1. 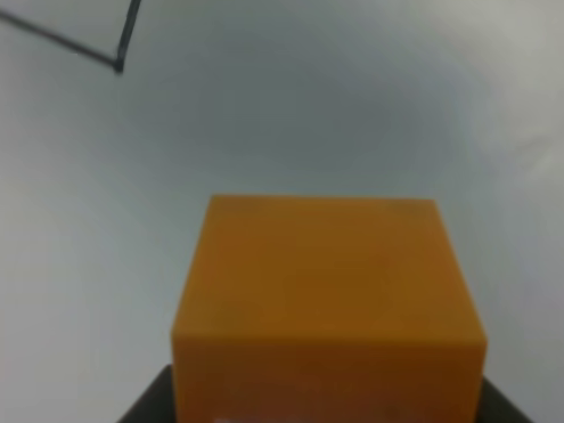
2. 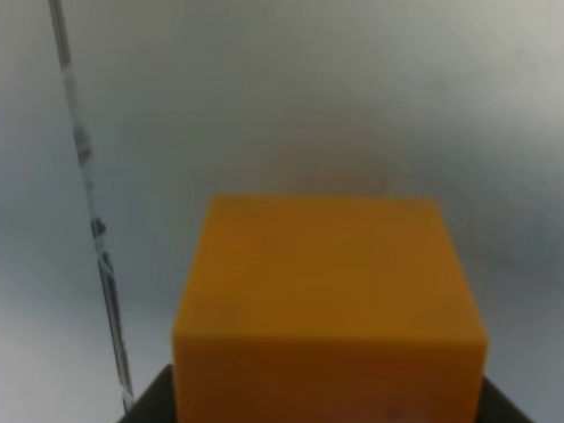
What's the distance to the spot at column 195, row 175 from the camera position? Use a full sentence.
The estimated depth of the spot at column 195, row 175 from the camera is 153 mm.
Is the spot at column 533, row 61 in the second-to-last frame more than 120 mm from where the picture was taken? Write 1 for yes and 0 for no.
1
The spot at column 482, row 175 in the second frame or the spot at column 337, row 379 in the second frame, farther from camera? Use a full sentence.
Of the two, the spot at column 482, row 175 in the second frame and the spot at column 337, row 379 in the second frame, the farther is the spot at column 482, row 175 in the second frame.
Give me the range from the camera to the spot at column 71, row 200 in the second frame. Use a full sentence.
The range from the camera to the spot at column 71, row 200 in the second frame is 160 mm.
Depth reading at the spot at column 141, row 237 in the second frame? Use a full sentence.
Looking through the camera, the spot at column 141, row 237 in the second frame is about 162 mm away.
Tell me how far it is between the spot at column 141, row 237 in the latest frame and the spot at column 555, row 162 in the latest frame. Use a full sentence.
As the crow flies, the spot at column 141, row 237 in the latest frame to the spot at column 555, row 162 in the latest frame is 92 mm.
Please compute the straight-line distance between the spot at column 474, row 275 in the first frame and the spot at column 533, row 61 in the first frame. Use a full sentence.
The straight-line distance between the spot at column 474, row 275 in the first frame and the spot at column 533, row 61 in the first frame is 75 mm.
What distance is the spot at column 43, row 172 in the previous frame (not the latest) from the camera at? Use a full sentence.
Measured from the camera, the spot at column 43, row 172 in the previous frame (not the latest) is 260 mm away.
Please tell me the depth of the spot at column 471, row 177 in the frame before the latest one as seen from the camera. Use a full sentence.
The spot at column 471, row 177 in the frame before the latest one appears at a camera distance of 234 mm.
